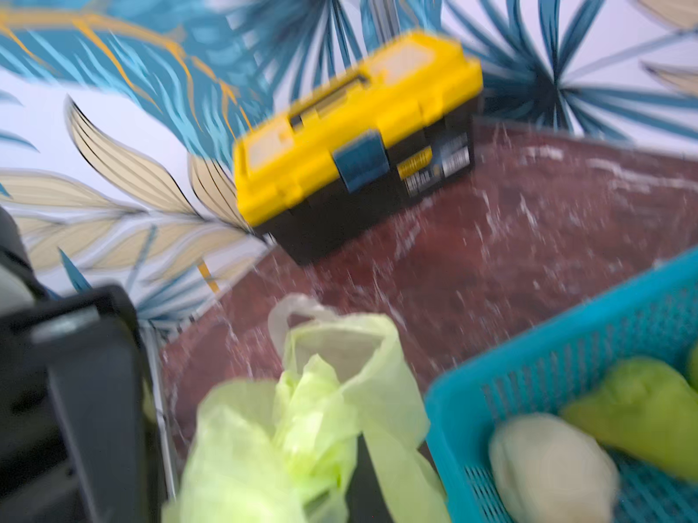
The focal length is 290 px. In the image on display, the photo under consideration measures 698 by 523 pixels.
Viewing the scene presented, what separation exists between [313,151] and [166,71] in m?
0.27

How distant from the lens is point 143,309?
56.6 centimetres

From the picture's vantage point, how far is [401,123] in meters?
0.38

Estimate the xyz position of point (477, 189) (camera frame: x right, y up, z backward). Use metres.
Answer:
(0.196, 0.104, -0.462)

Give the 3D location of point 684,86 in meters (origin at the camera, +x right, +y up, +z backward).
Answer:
(0.389, 0.190, -0.357)

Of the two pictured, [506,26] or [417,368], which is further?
[506,26]

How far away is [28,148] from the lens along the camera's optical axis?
38.0 centimetres

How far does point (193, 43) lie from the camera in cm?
43.5

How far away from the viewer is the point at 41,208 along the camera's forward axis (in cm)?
41.5

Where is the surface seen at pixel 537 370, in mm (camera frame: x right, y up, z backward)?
(141, -76, -228)

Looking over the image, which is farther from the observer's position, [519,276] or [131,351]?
[519,276]

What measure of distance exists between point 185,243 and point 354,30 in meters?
0.51

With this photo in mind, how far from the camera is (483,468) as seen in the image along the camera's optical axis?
23.5 centimetres

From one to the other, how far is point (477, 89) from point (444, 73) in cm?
4.9

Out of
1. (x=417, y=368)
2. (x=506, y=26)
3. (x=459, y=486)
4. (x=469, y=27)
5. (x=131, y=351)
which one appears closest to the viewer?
(x=131, y=351)

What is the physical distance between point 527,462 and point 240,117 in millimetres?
579

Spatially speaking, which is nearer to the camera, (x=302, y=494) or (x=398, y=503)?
(x=302, y=494)

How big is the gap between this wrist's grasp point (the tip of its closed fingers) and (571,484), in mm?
194

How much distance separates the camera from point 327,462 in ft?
0.24

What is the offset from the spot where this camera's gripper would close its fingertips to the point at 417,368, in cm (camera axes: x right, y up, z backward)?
(8.0, -6.4, -24.6)

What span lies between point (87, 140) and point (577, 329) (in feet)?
2.02

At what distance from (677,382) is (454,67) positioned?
34.9 cm

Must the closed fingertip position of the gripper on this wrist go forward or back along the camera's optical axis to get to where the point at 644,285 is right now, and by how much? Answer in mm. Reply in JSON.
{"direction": "forward", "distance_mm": 117}

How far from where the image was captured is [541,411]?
255 millimetres

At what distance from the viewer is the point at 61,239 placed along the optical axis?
445mm

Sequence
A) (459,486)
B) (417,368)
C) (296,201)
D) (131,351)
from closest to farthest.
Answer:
1. (131,351)
2. (459,486)
3. (417,368)
4. (296,201)

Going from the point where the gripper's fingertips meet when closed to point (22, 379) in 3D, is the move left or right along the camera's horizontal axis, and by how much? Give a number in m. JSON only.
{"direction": "left", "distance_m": 0.085}
